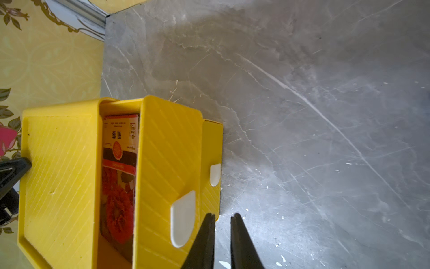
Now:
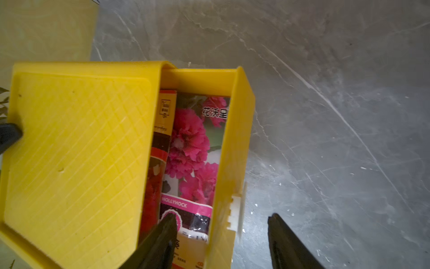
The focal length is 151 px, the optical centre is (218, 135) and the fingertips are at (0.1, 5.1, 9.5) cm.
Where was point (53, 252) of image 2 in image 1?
[51, 260]
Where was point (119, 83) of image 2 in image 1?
[80, 119]
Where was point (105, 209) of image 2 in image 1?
[78, 222]
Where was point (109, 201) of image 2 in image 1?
[80, 215]
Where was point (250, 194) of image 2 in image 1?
[240, 200]
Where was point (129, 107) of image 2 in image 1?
[86, 137]
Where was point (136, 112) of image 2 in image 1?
[90, 141]
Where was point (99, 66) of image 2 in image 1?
[69, 105]
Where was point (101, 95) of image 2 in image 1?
[71, 129]
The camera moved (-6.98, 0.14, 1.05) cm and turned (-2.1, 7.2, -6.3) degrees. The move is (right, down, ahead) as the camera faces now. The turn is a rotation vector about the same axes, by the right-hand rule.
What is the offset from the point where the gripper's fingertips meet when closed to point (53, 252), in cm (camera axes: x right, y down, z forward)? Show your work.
Same point in image 1: (51, 260)
Lens distortion: small
Without the rotation = (51, 260) rotated by (2.1, -7.2, 6.3) degrees = (-7, 249)
Shift in x = -7 - 53 = -60 px
Pixels from centre = -7 - 218 = -225 px
Depth = (focal length * move right - pixels from centre * move ahead) / shift = (151 * (-6.98) - (-225) * 1.05) / (-60) = (-1053.98 - (-236.25)) / (-60) = -817.73 / (-60) = 13.6 cm
Right of the camera: about -14.9 cm
Down from the camera: about 9.9 cm
From the fingertips = (right, down, depth) - fingertips = (-14.9, 9.9, 13.6) - (0.1, 5.1, 9.5) = (-15.0, 4.8, 4.1) cm
Between the fingers? no
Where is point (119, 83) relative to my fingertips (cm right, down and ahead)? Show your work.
Same point in image 1: (80, 119)
Lens distortion: small
Without the rotation = (80, 119) rotated by (2.1, -7.2, 6.3) degrees = (43, 92)
Shift in x = 43 - 119 = -76 px
Pixels from centre = 43 - 218 = -175 px
Depth = (focal length * move right - pixels from centre * move ahead) / shift = (151 * (-6.98) - (-175) * 1.05) / (-76) = (-1053.98 - (-183.75)) / (-76) = -870.23 / (-76) = 11.5 cm
Right of the camera: about -7.6 cm
Down from the camera: about -3.6 cm
From the fingertips = (right, down, depth) - fingertips = (-7.6, -3.6, 11.5) - (0.1, 5.1, 9.5) = (-7.7, -8.7, 2.0) cm
Between the fingers? no
